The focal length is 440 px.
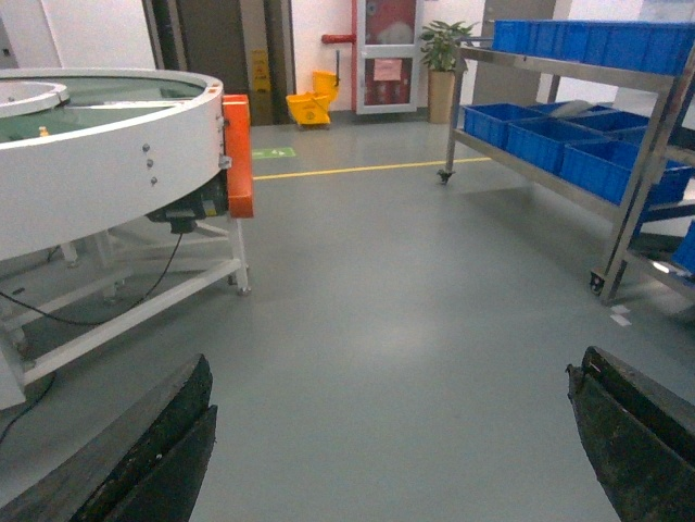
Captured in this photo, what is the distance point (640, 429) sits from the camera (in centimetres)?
8.2

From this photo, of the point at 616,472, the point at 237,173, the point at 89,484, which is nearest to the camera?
the point at 89,484

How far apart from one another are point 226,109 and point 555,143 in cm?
154.0

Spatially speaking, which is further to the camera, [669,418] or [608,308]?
[608,308]

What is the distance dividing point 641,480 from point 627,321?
2.020 metres

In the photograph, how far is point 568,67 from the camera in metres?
1.926

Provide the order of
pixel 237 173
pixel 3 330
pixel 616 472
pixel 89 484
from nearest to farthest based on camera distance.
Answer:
pixel 89 484, pixel 616 472, pixel 3 330, pixel 237 173

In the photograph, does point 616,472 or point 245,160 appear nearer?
point 616,472

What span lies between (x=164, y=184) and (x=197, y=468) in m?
1.259

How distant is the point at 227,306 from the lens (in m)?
1.863

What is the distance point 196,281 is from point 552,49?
6.754 ft

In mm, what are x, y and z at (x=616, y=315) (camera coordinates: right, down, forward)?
(1080, 185, 1825)

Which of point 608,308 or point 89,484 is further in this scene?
point 608,308

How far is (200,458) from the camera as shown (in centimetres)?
9.2

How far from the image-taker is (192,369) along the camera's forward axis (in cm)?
9.1

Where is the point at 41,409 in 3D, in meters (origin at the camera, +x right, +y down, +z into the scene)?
(-0.991, 0.433, 1.371)

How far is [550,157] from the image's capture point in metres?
2.174

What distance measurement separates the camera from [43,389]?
1.444m

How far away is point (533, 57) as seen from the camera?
2152mm

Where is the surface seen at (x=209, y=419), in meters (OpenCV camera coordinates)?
(-0.032, 0.032, 0.095)

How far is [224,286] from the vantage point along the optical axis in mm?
1990

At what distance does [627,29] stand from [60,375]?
2413 mm

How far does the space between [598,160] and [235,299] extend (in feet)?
5.516
